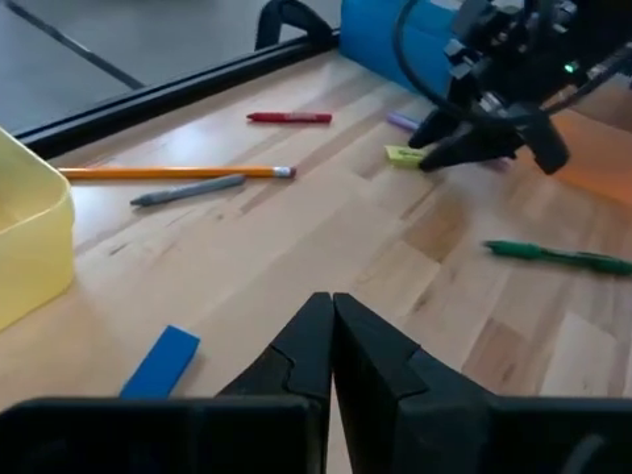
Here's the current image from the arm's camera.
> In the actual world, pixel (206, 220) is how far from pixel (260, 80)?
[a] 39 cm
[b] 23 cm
[b]
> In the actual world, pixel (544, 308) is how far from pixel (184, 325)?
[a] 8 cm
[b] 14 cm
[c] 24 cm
[c]
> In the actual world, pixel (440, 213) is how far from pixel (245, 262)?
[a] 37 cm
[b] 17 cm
[b]
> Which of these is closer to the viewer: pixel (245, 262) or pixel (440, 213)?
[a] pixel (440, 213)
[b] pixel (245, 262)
[b]
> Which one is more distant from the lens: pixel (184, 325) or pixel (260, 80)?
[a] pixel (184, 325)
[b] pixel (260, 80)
[b]
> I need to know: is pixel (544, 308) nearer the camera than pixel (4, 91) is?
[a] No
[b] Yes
[b]
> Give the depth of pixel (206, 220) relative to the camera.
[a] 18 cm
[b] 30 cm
[b]
